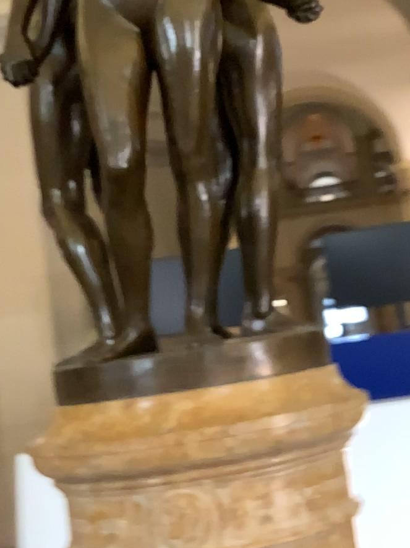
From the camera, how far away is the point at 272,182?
65.3 inches

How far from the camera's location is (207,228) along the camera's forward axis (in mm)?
1483

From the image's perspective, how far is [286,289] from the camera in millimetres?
1657

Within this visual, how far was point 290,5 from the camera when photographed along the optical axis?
154 centimetres

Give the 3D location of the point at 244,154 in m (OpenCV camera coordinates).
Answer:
(0.07, -0.20, 1.65)

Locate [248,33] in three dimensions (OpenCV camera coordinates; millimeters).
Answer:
(72, -393, 1627)

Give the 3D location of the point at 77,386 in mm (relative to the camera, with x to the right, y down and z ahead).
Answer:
(-188, 167, 1507)

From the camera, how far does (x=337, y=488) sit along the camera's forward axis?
1.45 metres

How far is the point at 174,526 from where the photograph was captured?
1.39 metres

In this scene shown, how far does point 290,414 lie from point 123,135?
46 centimetres

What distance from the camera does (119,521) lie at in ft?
4.62

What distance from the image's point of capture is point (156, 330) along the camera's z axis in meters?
1.49

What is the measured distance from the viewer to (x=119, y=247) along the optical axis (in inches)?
57.5
